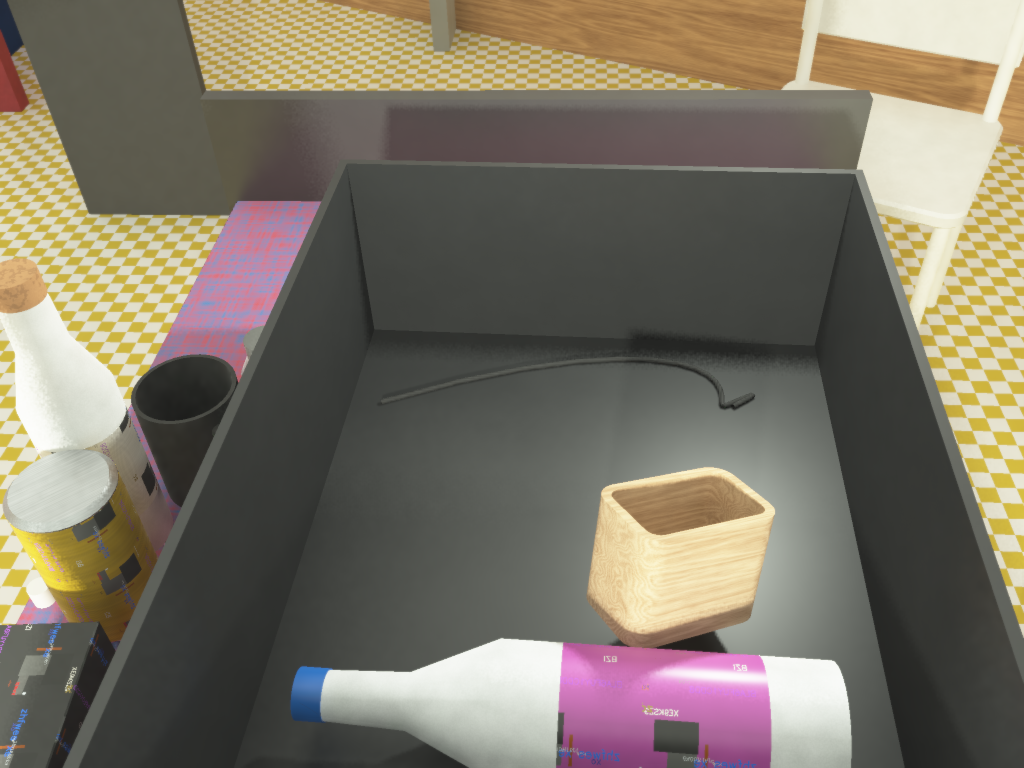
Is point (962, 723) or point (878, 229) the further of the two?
point (878, 229)

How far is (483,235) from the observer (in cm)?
77.9

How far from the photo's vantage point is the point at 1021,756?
400 millimetres

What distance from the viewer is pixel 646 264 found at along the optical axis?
2.568 feet

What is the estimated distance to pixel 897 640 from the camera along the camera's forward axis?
22.36 inches

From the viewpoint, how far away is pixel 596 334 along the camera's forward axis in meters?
0.837

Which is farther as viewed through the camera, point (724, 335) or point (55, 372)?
point (724, 335)

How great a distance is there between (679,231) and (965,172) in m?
1.237

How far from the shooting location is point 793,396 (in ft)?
2.547

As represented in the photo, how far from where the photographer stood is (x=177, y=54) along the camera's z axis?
7.465 feet

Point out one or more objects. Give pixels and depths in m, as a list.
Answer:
- can (82, 536): 0.558 m
- cap (40, 593): 0.640 m

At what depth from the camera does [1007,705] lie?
416 millimetres

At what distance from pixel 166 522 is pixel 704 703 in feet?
1.322

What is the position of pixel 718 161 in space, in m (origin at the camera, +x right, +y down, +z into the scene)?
(0.209, -0.226, 0.966)

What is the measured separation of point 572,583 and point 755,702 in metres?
0.176

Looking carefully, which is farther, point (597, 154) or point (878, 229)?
point (597, 154)

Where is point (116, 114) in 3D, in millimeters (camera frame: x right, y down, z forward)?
(-993, -677, 2393)

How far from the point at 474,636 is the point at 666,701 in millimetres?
159
